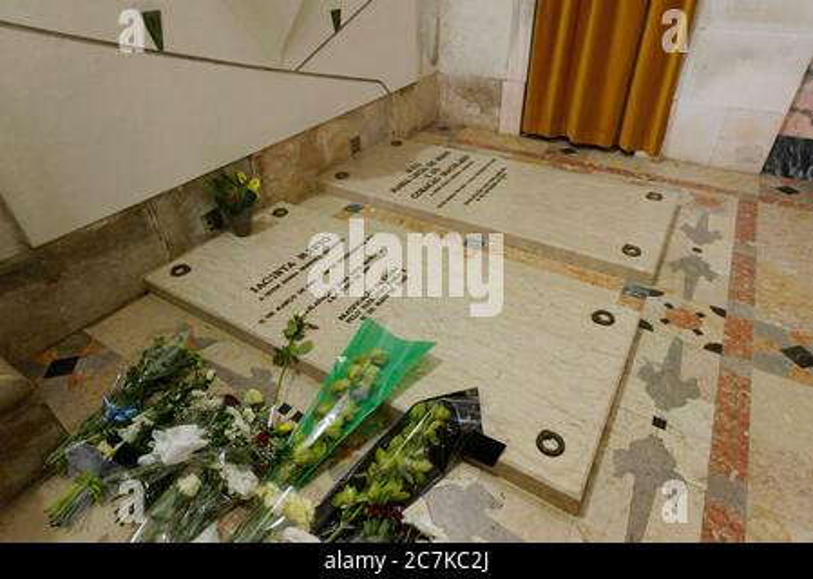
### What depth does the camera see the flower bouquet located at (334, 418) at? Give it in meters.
The distance between the lens and the flower bouquet located at (334, 418) is 1.3 m.

